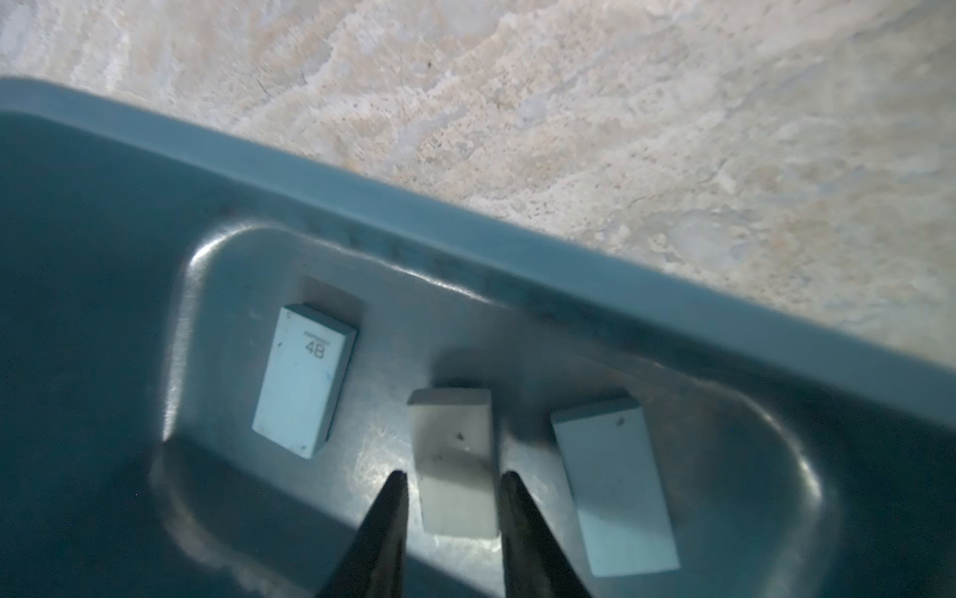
### Straight-line distance, gripper fingertips to the plain pale eraser located at (616, 486) (centimetres)?
4.4 centimetres.

### how much to nudge the hand left or right for the pale blue eraser located at (302, 380)
In centimetres, please.
Left by 5.1 centimetres.

### if the hand moves 4 centimetres straight ahead, does it still fall short of the pale blue eraser located at (302, 380)
(Y/N)
N.

### find the forward offset of the grey eraser located at (452, 440) from the fingertips along the gripper's axis
In centimetres, please.
1.1 centimetres.

### For a straight-on approach to the grey eraser located at (452, 440), what lateral and vertical repositioning does the gripper need first (centimetres)?
Left by 0.2 centimetres / up by 0.6 centimetres.

